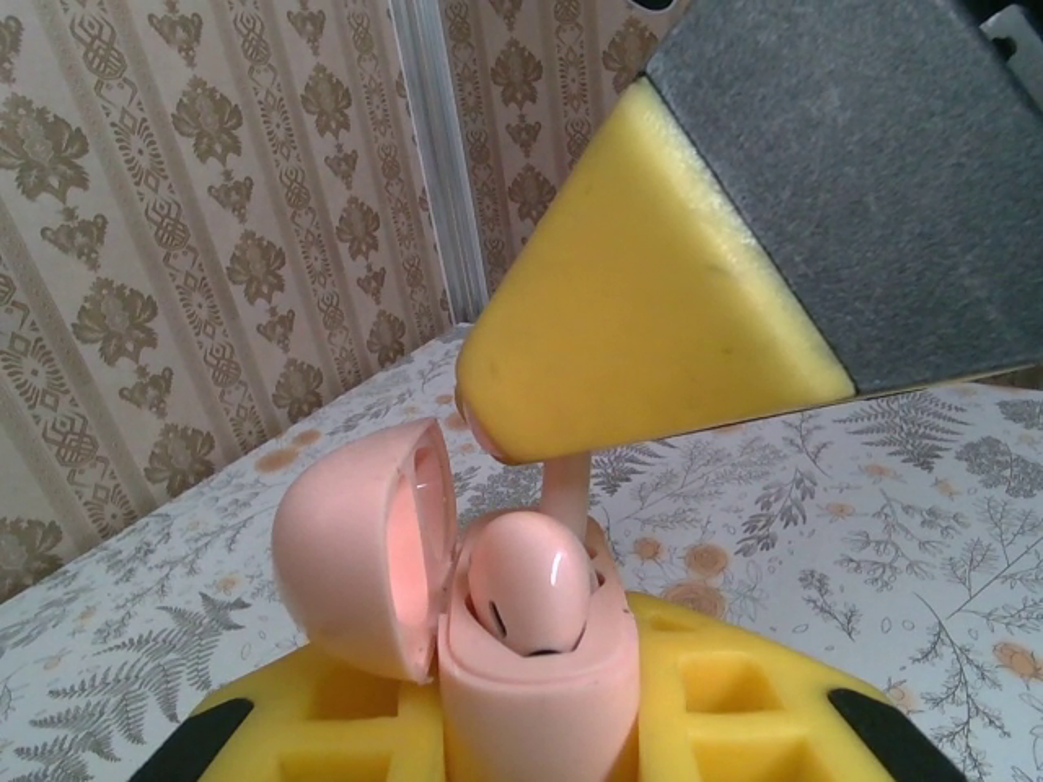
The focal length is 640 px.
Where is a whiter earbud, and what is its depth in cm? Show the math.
Pixel: (530, 574)
Opposite edges: (532, 512), (532, 654)
Span in the image = 654 - 512 = 142 px
True span: about 1.4 cm
Distance = focal length * true span / span in the image = 640 * 1.4 / 142 = 6.3 cm
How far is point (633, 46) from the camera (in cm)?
63.4
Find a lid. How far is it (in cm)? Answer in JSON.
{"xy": [364, 536], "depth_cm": 5.6}
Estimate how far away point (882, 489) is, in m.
0.447
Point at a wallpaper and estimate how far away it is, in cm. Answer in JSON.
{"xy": [219, 259], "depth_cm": 59.0}
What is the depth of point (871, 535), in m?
0.410
